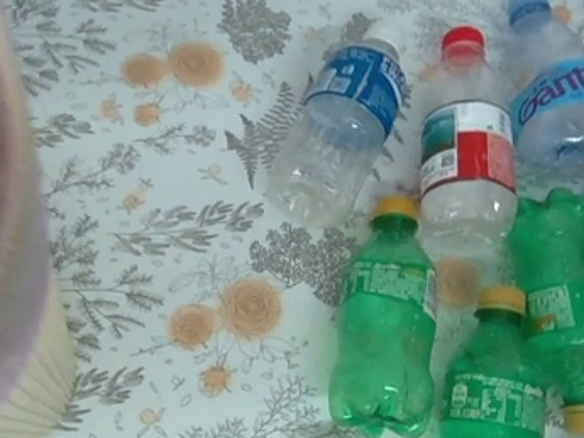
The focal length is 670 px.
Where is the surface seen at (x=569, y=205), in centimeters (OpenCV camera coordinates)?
(18.7, -0.9, 46.5)

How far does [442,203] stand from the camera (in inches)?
17.50

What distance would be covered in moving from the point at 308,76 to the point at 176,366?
0.804ft

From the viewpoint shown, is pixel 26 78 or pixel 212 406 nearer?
pixel 212 406

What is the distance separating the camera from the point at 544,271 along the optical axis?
449 mm

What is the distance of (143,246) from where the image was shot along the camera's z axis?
451 millimetres

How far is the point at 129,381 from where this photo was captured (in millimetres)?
417

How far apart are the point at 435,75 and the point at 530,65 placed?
0.070 metres

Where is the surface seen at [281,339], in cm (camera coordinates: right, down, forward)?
(-0.7, 8.1, 44.6)

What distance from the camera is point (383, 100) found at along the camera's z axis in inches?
18.05

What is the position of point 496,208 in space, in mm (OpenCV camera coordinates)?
(131, -6, 442)

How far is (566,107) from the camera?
0.475m

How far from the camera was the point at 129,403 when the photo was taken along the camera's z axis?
16.22 inches

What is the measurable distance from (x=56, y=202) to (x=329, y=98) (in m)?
0.199

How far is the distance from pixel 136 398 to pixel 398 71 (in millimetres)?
283

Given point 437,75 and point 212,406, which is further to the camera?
point 437,75

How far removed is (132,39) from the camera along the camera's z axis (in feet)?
1.669

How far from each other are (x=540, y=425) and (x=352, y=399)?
0.115 m

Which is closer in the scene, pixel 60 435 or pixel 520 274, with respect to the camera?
pixel 60 435

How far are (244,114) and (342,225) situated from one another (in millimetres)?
112

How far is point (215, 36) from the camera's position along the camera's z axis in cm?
52.4
